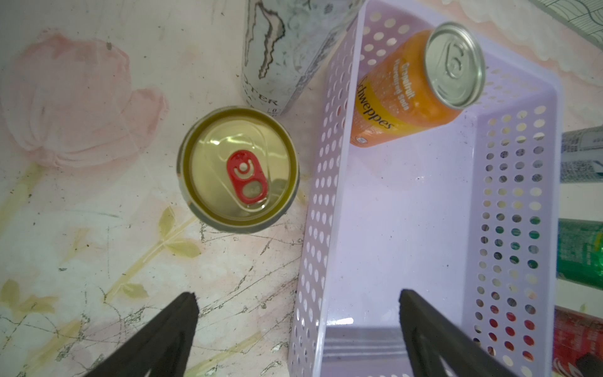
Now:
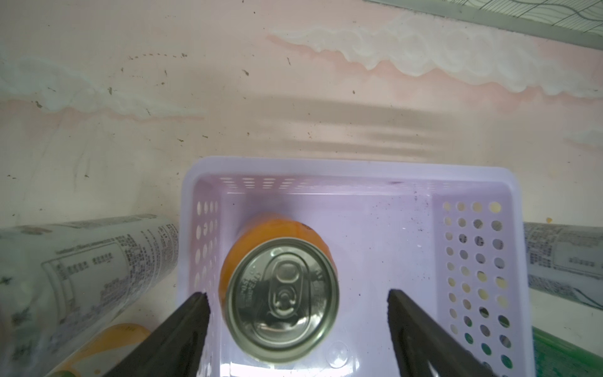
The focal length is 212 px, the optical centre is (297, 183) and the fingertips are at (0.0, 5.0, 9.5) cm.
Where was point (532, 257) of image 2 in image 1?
[563, 148]
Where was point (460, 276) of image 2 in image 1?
[496, 185]
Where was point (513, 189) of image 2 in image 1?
[559, 91]
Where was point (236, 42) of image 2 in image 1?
out of view
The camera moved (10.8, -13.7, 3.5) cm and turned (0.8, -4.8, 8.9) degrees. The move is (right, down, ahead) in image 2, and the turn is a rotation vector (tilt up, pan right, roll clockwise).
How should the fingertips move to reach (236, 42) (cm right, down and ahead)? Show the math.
In image 1: out of view, so can't triangulate
Estimated depth ≈ 22.5 cm
Right of the camera ≈ -6.5 cm
Down from the camera ≈ -14.0 cm
From the fingertips = (right, down, depth) - fingertips = (-6.5, -14.0, 22.5) - (0.0, 5.0, 9.5) = (-6.5, -19.0, 13.0) cm
If I closed now, would that point be between the fingertips? no
